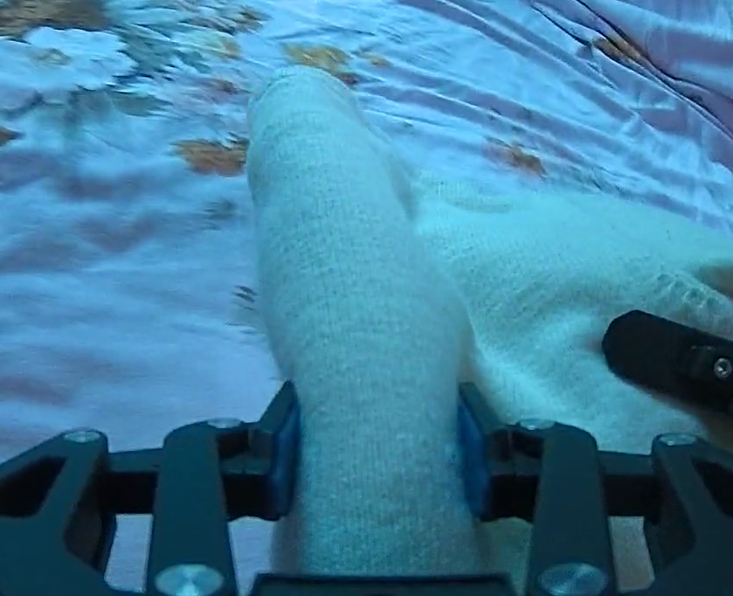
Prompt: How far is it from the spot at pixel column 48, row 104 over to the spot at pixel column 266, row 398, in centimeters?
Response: 27.2 cm

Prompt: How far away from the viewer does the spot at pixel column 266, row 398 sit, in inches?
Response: 11.9 in

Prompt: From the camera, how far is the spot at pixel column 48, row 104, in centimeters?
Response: 40.3 cm

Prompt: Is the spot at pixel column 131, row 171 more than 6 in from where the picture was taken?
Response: Yep

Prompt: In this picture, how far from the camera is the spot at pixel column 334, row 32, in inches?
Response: 24.7 in

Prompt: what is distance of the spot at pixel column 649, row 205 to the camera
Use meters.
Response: 0.559 m

